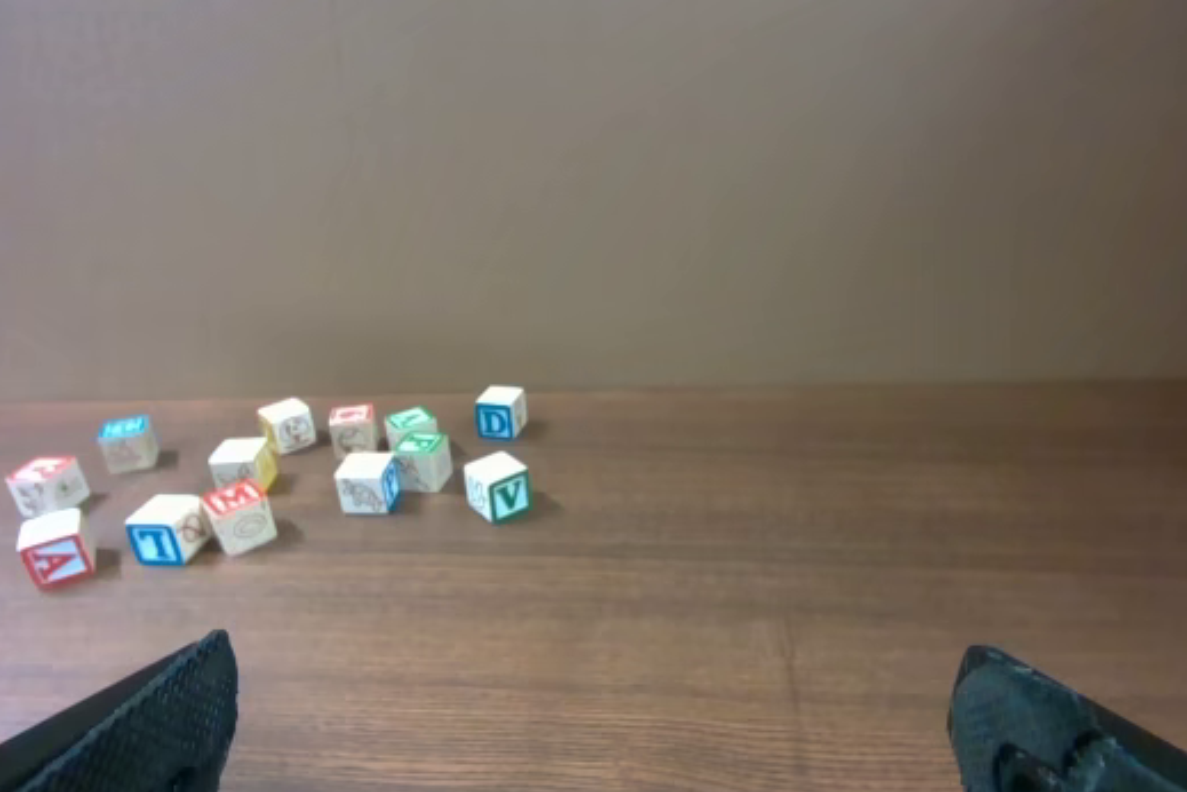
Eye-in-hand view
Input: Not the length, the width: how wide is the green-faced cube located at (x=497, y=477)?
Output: The width of the green-faced cube located at (x=497, y=477) is 0.040 meters.
